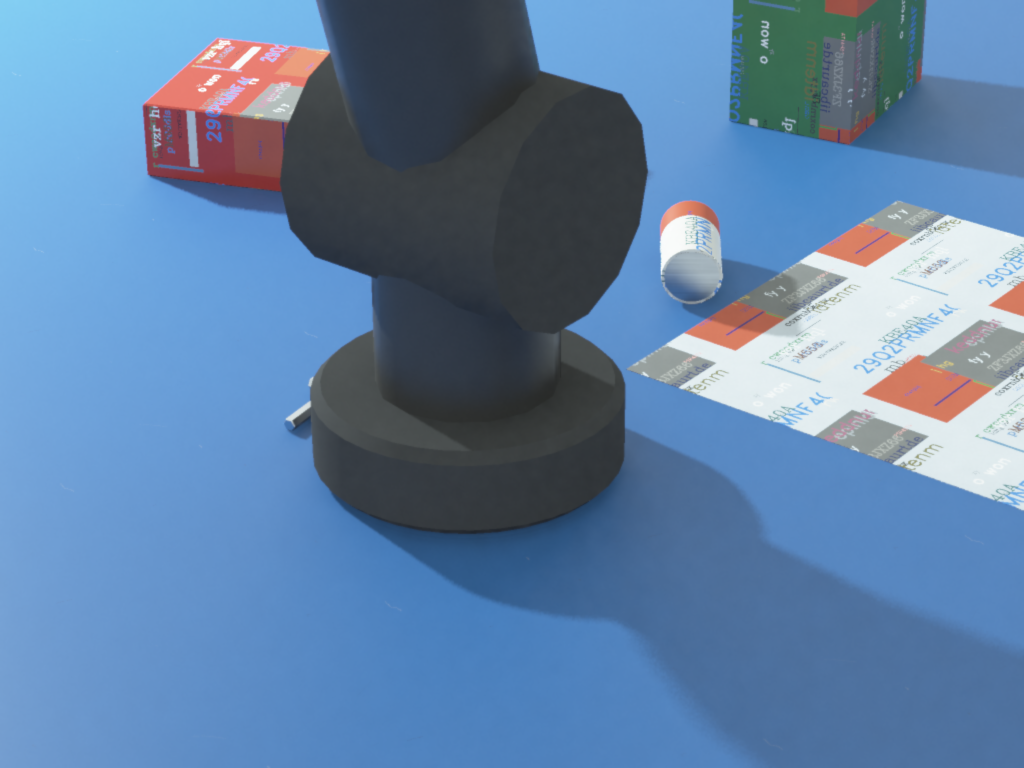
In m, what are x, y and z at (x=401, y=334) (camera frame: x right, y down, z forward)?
(-0.040, -0.018, 1.011)

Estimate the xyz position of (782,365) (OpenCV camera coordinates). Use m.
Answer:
(0.110, -0.008, 1.131)

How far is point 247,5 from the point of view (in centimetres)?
150.5

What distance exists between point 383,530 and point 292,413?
9.8 centimetres

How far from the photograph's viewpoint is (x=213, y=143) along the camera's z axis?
4.214 ft

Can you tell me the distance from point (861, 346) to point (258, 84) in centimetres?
33.4

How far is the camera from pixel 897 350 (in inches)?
44.95

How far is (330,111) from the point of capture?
0.99 m

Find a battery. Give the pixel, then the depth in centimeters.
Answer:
(690, 252), 116.9 centimeters

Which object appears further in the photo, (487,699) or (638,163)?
(638,163)

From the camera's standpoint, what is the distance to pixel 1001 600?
974 mm

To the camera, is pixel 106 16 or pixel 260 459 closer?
pixel 260 459

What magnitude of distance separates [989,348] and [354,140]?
1.011 feet

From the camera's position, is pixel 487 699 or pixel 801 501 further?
pixel 801 501

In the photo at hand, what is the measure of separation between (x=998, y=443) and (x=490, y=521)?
0.21 metres

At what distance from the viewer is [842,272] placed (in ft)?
3.96

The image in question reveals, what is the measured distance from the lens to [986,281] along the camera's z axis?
3.931ft

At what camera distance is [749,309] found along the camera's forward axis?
1.18m
